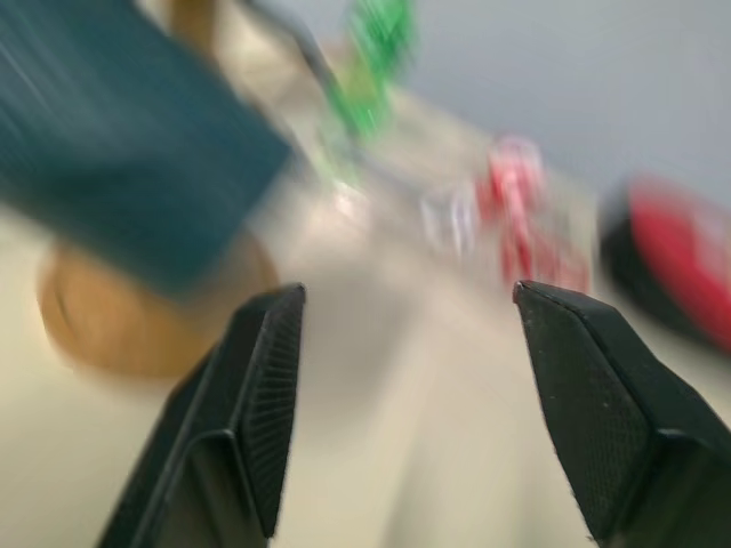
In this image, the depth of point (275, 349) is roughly 0.074 metres.
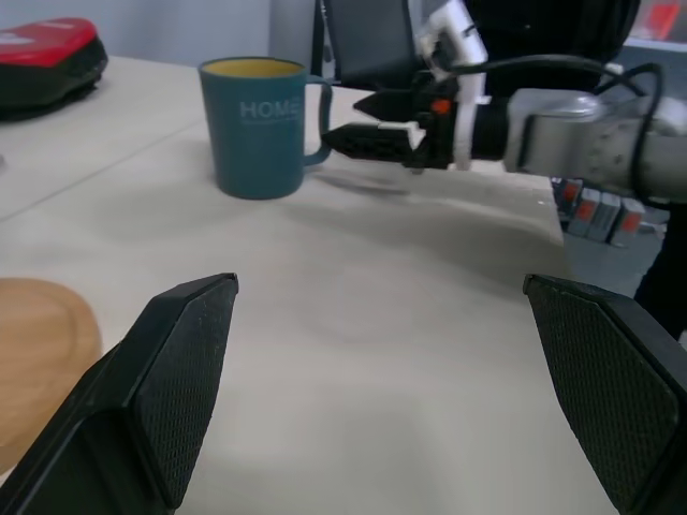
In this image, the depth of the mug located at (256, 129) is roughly 0.304 metres.
